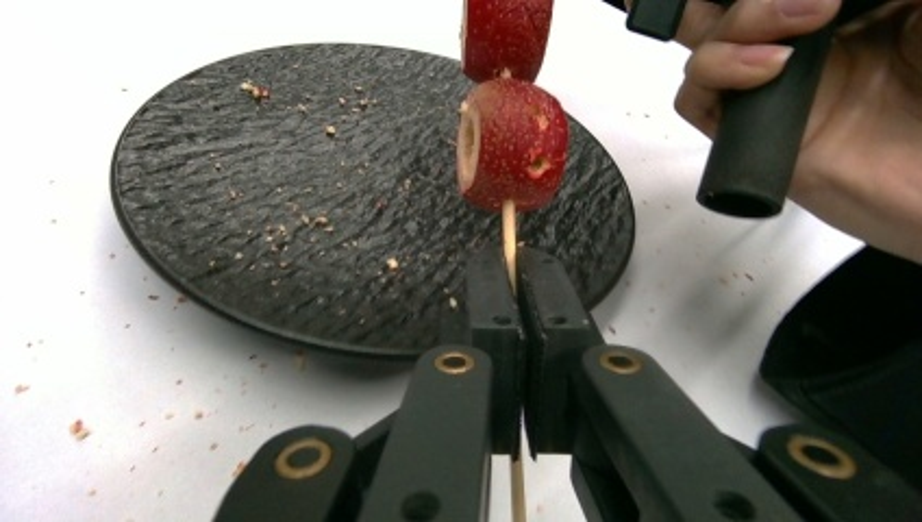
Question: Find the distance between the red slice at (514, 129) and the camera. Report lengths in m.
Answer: about 0.094 meters

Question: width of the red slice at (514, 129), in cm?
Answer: about 2.4 centimeters

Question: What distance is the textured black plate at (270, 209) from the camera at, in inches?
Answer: about 7.0 inches

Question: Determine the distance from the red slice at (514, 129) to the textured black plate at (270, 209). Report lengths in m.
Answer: about 0.118 meters

